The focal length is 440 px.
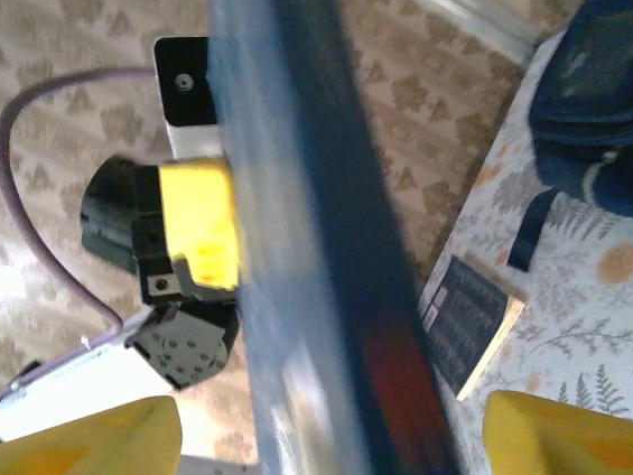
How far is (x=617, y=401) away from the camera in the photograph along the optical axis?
1.023ft

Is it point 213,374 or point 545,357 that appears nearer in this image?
point 213,374

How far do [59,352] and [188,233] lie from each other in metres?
0.699

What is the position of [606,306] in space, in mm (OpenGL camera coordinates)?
(246, -58, -361)

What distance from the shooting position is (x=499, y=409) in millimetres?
85

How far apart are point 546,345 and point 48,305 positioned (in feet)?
2.354

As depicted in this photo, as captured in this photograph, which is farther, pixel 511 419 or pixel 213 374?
pixel 213 374

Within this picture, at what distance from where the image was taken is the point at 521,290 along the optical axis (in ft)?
1.570

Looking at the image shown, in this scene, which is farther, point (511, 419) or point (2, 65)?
point (2, 65)

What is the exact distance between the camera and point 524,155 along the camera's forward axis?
0.612 m

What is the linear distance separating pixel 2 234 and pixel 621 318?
2.709 ft

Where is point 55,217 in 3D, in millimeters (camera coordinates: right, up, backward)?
(-420, 31, -708)

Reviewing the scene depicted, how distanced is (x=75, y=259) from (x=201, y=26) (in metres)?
0.436

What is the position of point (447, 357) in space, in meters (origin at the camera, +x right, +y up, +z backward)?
(0.164, -0.151, -0.539)

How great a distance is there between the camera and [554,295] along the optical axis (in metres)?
0.428

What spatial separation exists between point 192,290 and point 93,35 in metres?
0.702

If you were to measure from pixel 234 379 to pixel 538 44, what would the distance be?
2.644 ft

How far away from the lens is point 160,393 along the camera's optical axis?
13.06 inches

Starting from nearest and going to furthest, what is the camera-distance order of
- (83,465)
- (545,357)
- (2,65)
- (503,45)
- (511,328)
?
(83,465)
(545,357)
(511,328)
(2,65)
(503,45)

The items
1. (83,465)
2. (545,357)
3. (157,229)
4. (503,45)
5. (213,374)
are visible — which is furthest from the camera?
(503,45)

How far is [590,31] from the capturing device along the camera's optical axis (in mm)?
404

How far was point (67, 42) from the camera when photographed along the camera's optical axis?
705mm

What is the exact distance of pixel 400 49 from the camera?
2.571 feet
